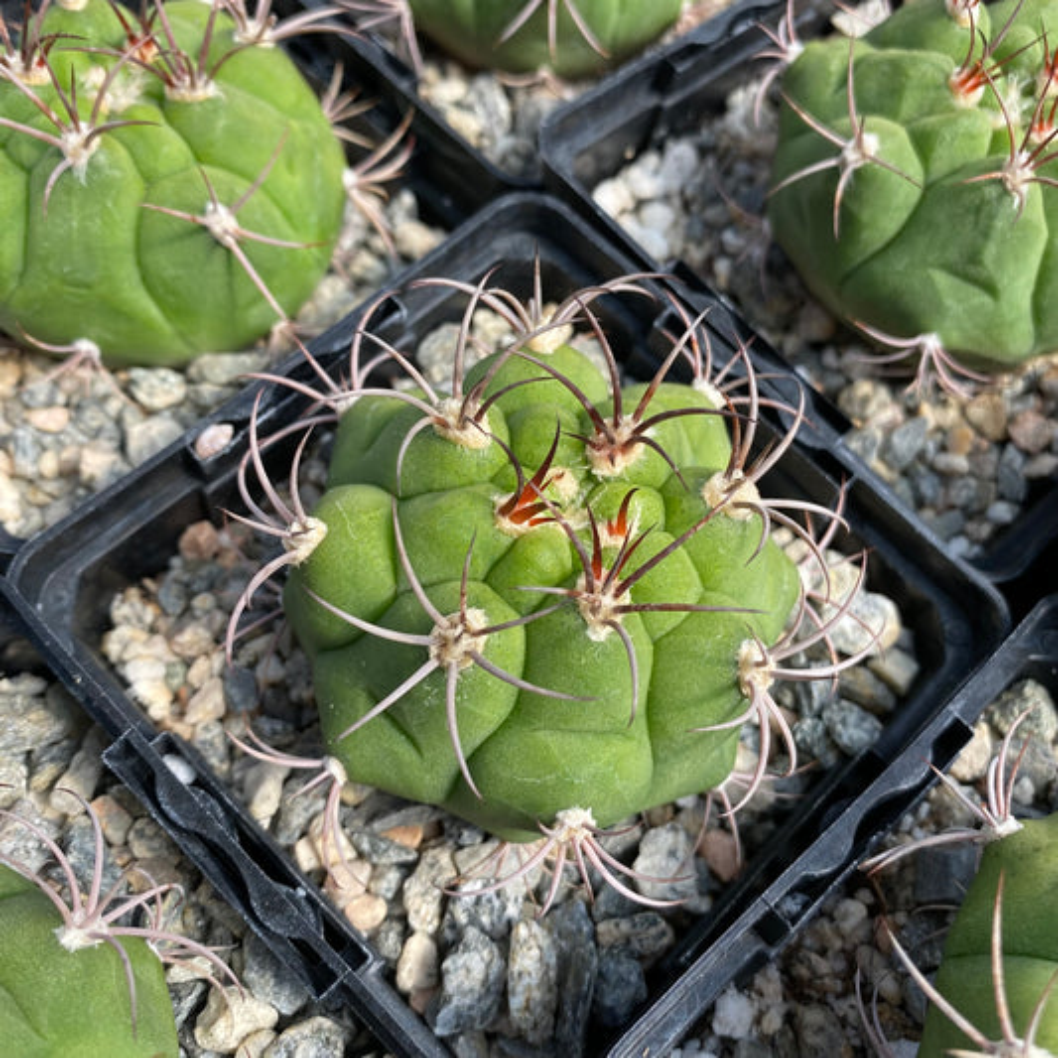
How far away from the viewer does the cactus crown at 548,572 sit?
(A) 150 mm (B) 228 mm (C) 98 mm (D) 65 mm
A
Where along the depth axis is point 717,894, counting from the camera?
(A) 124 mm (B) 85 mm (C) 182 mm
C
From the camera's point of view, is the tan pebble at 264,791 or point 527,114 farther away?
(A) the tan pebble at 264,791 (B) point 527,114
B
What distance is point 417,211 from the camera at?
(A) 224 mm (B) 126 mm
A
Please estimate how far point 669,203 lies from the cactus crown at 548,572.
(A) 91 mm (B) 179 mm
A
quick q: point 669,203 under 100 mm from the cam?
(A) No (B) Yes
A
